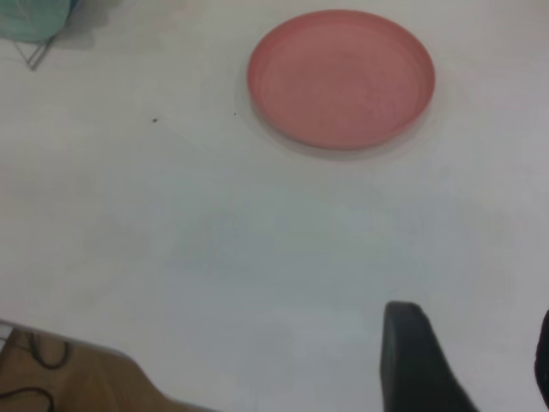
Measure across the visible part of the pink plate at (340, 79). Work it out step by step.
Real size ≈ 20.0 cm
Edges: (248, 79), (434, 79)
Apparent size = 434 − 248 = 186 px
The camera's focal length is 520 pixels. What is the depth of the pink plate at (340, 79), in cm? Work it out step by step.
Depth = focal length × real size / apparent size = 520 × 20.0 / 186 = 55.9 cm
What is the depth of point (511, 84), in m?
0.574
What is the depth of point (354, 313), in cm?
44.5
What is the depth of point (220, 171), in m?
0.530
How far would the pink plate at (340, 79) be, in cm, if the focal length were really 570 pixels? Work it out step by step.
Depth = focal length × real size / apparent size = 570 × 20.0 / 186 = 61.3 cm
